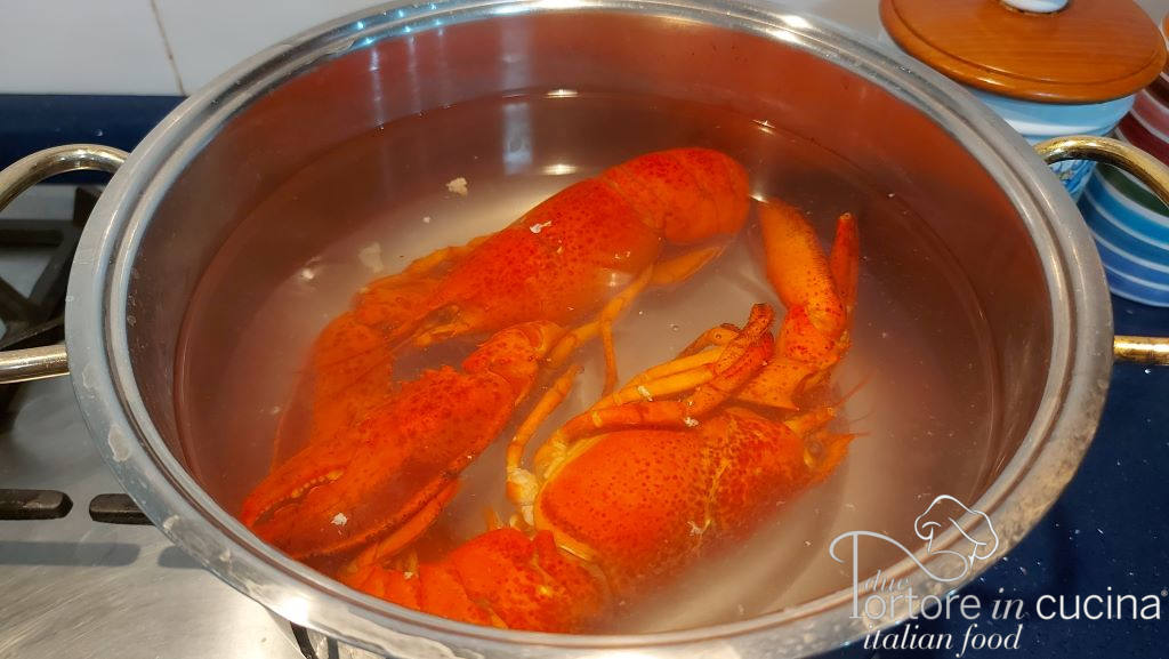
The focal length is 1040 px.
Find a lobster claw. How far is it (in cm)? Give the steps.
Pixel: (396, 453)
Edges: (271, 543), (563, 331)
Apparent size = sqrt((563 - 271)^2 + (543 - 331)^2) = 361 px
Real size ≈ 13.1 cm
Depth = focal length * real size / apparent size = 1040 * 13.1 / 361 = 37.7 cm
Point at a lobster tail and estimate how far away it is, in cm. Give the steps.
Pixel: (496, 584)
Edges: (344, 577), (605, 589)
Apparent size = sqrt((605 - 344)^2 + (589 - 577)^2) = 261 px
Real size ≈ 9.0 cm
Depth = focal length * real size / apparent size = 1040 * 9.0 / 261 = 35.9 cm
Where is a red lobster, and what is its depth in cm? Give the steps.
Pixel: (655, 463)
Edges: (449, 617), (856, 276)
Apparent size = sqrt((856 - 449)^2 + (617 - 276)^2) = 531 px
Real size ≈ 19.9 cm
Depth = focal length * real size / apparent size = 1040 * 19.9 / 531 = 39.0 cm
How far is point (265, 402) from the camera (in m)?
0.405
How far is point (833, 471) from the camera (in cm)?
40.4
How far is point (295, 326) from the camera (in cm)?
43.5
